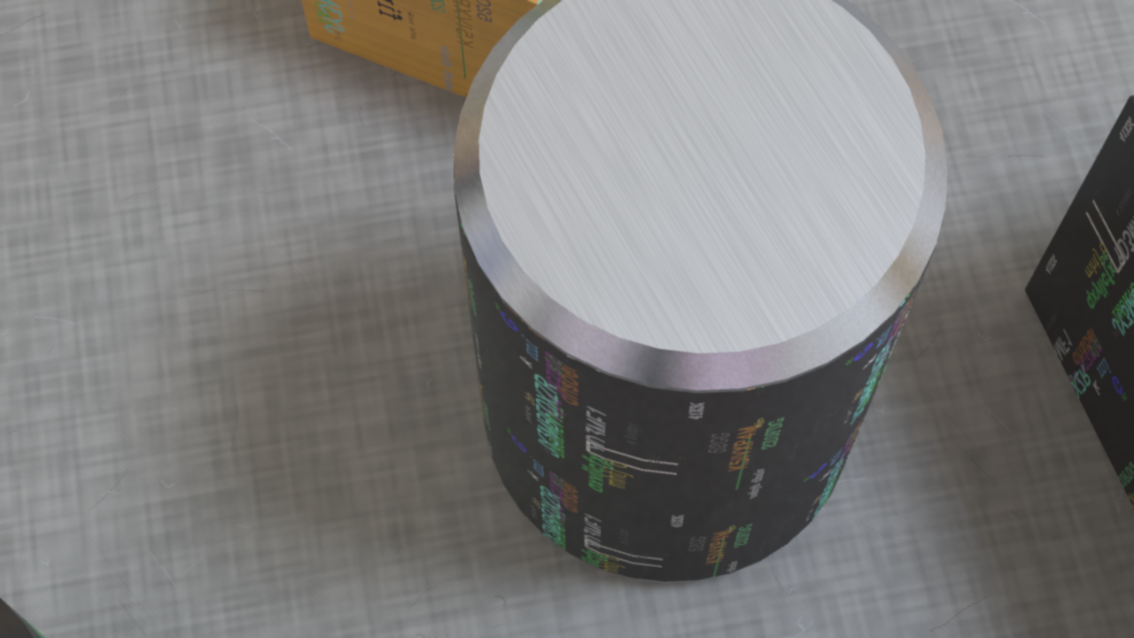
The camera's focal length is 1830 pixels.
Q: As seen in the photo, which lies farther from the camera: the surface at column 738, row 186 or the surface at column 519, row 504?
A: the surface at column 519, row 504
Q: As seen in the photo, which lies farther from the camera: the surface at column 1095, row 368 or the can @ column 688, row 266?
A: the surface at column 1095, row 368
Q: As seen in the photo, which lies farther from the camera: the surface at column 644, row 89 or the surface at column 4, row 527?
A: the surface at column 4, row 527
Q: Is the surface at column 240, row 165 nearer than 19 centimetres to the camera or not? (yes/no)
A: no
